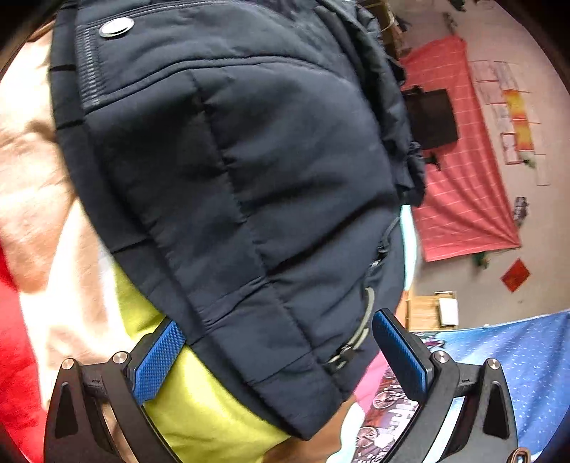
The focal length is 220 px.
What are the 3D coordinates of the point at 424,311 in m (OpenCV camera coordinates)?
(0.943, 0.434, 1.186)

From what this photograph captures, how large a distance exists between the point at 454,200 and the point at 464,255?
0.56 m

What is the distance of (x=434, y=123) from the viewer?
3.788 feet

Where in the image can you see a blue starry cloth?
(527, 356)

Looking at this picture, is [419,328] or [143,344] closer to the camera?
[143,344]

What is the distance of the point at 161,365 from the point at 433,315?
1.52 meters

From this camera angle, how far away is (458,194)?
1405mm

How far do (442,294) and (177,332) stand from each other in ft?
5.50

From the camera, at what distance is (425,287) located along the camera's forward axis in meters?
1.93

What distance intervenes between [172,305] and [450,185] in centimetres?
207.0

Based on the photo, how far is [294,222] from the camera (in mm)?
115

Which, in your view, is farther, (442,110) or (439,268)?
(439,268)

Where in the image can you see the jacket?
(249, 177)

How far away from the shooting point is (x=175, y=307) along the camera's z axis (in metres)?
0.09

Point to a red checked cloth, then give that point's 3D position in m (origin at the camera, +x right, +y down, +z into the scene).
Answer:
[459, 177], at (1.498, -0.581, 1.334)

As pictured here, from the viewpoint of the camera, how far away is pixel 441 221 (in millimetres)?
1608

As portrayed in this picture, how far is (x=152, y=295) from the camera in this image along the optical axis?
0.271ft

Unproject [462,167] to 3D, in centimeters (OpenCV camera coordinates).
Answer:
(150.1, -66.2, 127.4)

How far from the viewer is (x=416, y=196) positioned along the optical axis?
43.7 centimetres

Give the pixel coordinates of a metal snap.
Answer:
[116, 27]

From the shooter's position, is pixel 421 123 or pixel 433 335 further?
pixel 421 123
